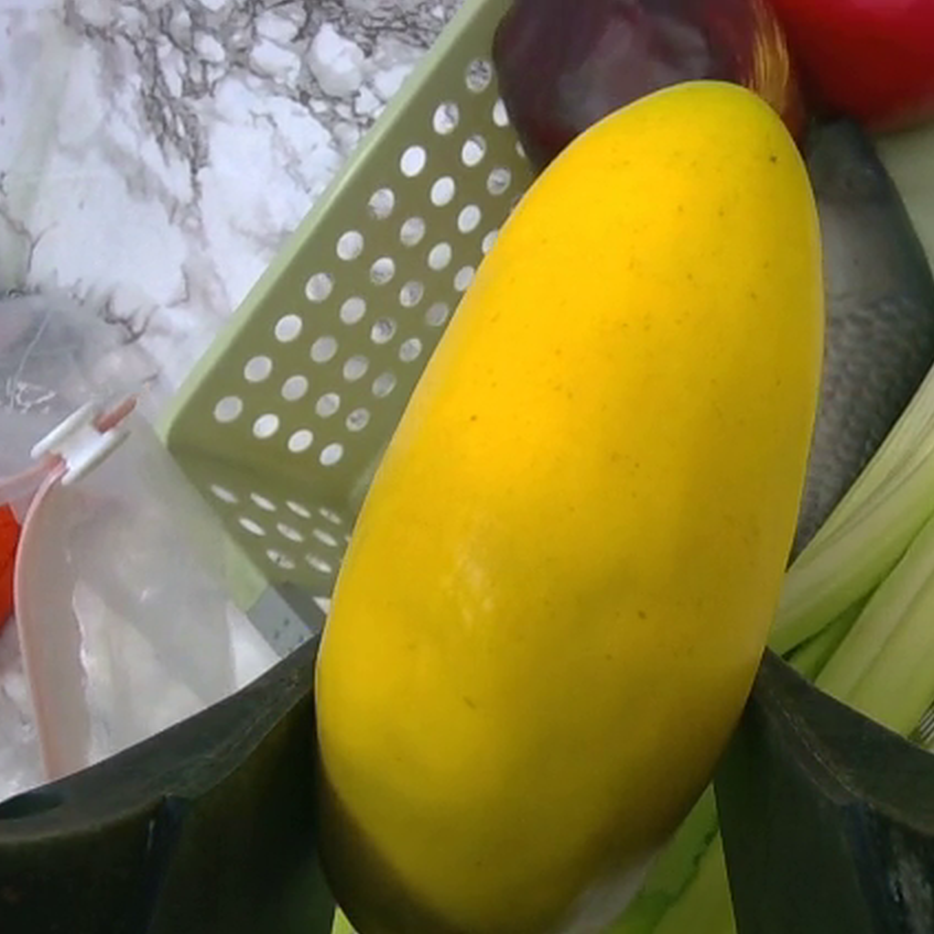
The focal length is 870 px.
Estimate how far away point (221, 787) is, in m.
0.081
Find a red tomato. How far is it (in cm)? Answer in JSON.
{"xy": [888, 58], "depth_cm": 21.2}
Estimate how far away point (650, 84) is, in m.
0.194
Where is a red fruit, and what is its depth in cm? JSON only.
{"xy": [576, 56], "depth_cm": 19.9}
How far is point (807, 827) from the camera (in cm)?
7.9
